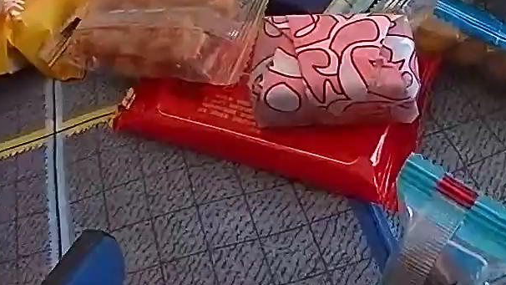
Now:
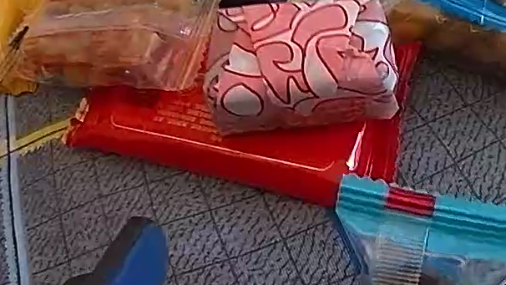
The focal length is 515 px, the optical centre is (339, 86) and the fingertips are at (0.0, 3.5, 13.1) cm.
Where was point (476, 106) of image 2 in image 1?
[487, 118]
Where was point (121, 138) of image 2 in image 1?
[166, 125]
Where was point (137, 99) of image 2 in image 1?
[183, 90]
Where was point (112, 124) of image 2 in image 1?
[158, 112]
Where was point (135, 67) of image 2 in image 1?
[186, 62]
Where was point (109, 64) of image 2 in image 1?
[161, 58]
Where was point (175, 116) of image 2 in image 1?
[218, 108]
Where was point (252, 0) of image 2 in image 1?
[294, 10]
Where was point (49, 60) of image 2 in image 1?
[101, 50]
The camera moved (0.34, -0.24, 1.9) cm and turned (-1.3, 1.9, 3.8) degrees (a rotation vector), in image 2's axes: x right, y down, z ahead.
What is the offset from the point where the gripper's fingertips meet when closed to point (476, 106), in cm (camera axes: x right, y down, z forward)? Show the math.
Same point in image 1: (487, 118)
Lens distortion: small
With the camera's turn undone = (487, 118) rotated by (1.3, -1.9, -3.8) degrees = (470, 97)
Disparity in y = 97 - 106 = -9 px, too small to triangulate
Depth by eye ≈ 15.9 cm
Right of the camera = (x - centre x) * depth / focal length = (476 - 339) * 15.9 / 515 = 4.2 cm
Down from the camera = (y - centre y) * depth / focal length = (106 - 86) * 15.9 / 515 = 0.6 cm
From the fingertips = (right, down, depth) - fingertips = (4.2, 0.6, 15.9) - (0.0, 3.5, 13.1) = (4.2, -2.9, 2.8) cm
Would closing now pinch that exact spot? no
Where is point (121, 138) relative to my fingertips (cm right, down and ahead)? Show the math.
Same point in image 1: (166, 125)
Lens distortion: too large to triangulate
Depth by eye ≈ 14.9 cm
Right of the camera ≈ -6.7 cm
Down from the camera ≈ 1.6 cm
From the fingertips = (right, down, depth) - fingertips = (-6.7, 1.6, 14.9) - (0.0, 3.5, 13.1) = (-6.7, -1.9, 1.8) cm
Would closing now pinch that exact spot? no
